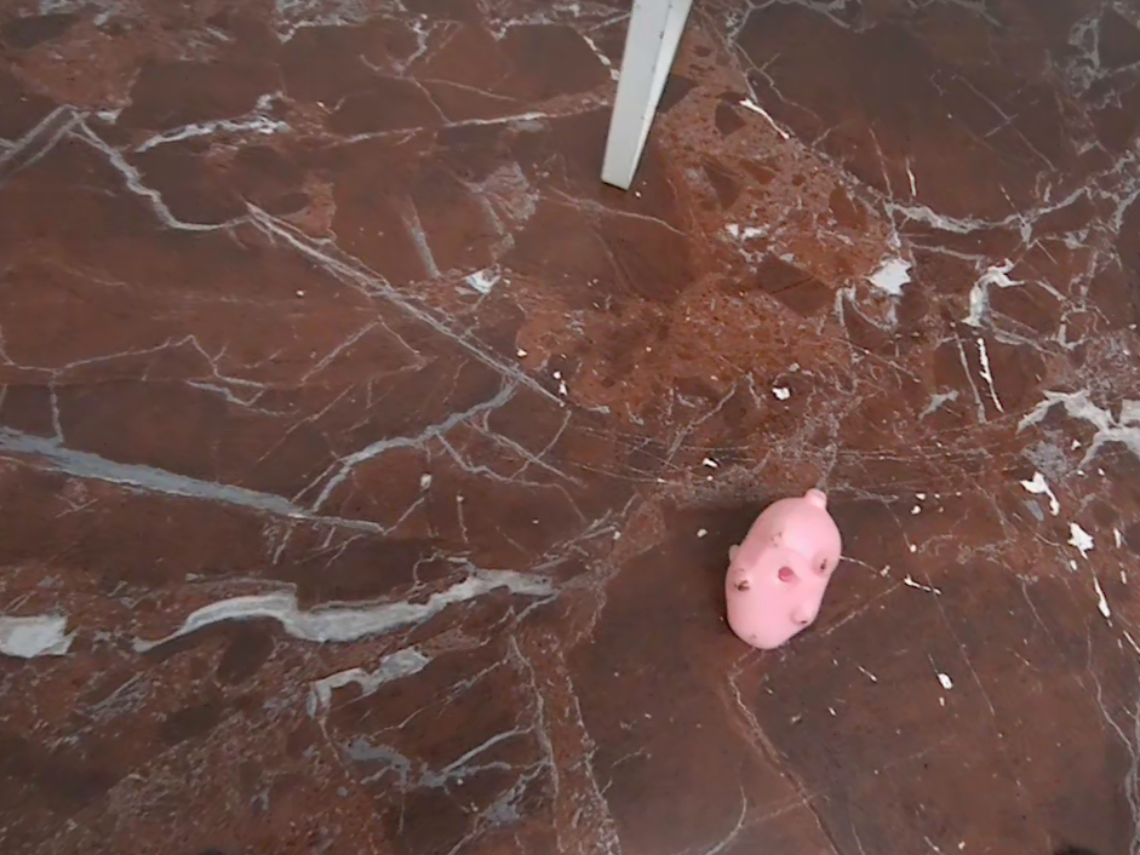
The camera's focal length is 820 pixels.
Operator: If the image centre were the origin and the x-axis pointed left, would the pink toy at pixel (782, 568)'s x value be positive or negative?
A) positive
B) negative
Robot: B) negative
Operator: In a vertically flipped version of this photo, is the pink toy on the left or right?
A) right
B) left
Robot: A) right
